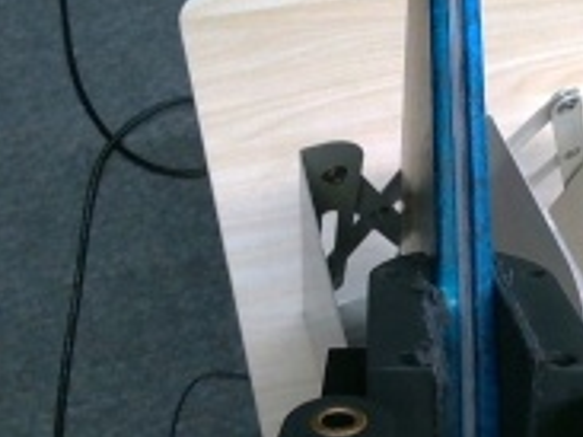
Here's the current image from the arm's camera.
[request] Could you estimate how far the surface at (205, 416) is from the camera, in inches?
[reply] Approximately 38.8 inches.
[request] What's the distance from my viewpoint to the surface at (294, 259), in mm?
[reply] 402 millimeters from the camera.
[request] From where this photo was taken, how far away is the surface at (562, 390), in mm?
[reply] The surface at (562, 390) sits about 71 millimeters away.
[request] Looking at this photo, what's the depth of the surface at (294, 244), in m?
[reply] Maybe 0.406 meters.
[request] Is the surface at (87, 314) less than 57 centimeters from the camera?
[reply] no
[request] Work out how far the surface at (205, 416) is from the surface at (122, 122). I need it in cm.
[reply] About 50.2 centimeters apart.
